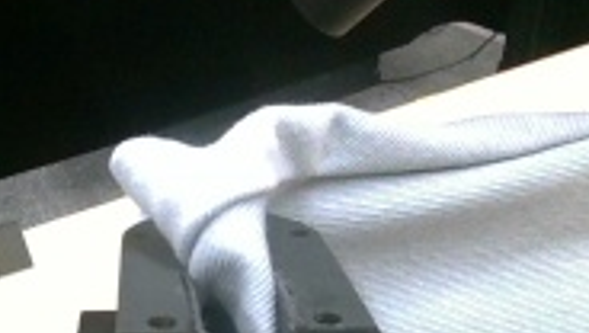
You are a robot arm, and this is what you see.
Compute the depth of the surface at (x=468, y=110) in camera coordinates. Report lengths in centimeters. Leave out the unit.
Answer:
49
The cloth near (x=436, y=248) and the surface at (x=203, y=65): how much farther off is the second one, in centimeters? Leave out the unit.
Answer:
132
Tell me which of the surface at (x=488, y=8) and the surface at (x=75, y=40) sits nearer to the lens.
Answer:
surface at (x=75, y=40)
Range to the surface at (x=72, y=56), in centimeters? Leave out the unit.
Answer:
130
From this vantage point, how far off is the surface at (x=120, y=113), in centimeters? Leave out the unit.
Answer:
140
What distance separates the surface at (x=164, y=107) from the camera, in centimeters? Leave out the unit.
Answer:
144
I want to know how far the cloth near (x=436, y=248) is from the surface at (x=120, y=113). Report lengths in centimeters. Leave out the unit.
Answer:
134
